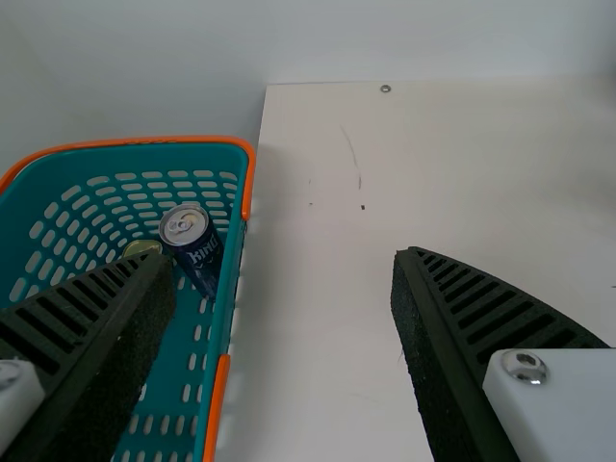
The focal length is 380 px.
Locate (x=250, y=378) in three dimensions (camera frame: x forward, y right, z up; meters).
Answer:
(0.327, -0.050, -0.134)

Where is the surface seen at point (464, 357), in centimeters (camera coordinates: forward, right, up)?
(7.7, 3.2, -2.7)

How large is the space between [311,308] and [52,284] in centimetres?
30.9

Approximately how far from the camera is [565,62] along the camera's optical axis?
1.644ft

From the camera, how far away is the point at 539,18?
17.98 inches

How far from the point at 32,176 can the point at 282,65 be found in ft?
1.104

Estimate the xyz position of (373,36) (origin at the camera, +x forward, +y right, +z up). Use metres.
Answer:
(0.483, 0.085, 0.245)

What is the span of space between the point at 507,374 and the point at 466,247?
34.1 centimetres

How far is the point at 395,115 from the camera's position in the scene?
0.495 metres

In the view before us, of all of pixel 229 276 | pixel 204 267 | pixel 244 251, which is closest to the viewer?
pixel 229 276

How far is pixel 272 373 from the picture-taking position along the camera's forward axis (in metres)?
0.328

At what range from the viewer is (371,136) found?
47.7cm

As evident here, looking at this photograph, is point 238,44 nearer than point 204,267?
No

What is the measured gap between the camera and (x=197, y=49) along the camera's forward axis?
0.505 meters

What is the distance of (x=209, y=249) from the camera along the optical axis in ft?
1.358

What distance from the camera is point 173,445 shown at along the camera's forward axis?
1.391ft

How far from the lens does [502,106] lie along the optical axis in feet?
1.612

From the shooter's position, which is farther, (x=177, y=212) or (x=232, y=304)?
(x=177, y=212)

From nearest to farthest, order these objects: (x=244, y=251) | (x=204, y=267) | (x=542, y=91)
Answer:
(x=244, y=251)
(x=204, y=267)
(x=542, y=91)

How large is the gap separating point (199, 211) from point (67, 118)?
343mm

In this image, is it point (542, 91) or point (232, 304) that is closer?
point (232, 304)

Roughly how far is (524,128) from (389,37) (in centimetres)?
20.7
